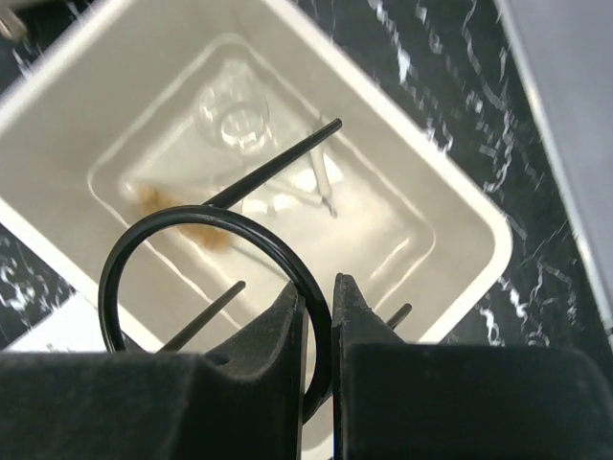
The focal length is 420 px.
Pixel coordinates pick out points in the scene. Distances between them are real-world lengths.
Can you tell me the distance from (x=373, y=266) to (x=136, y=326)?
8.55 inches

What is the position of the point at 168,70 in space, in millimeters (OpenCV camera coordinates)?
(-106, -123, 330)

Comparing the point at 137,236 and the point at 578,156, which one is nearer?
the point at 137,236

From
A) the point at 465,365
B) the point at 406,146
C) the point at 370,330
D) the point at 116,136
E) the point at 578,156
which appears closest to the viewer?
the point at 465,365

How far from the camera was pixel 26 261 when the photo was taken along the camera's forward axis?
405 millimetres

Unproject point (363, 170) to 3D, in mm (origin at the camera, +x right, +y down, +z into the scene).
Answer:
(53, -55, 379)

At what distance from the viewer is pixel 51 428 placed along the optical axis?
0.104 feet

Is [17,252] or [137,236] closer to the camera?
[137,236]

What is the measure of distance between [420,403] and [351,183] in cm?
37.1

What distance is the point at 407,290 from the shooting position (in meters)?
0.347

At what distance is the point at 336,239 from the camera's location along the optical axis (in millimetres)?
398

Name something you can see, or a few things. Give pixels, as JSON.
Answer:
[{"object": "tiny clear beaker", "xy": [235, 120]}, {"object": "black wire tripod", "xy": [189, 212]}]

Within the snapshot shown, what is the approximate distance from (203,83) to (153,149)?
0.249 ft

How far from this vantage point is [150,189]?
0.393 m

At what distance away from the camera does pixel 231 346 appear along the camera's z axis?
0.276 feet

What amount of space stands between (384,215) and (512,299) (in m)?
0.159

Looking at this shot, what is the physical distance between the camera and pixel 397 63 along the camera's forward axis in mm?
399

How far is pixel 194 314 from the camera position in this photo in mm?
337
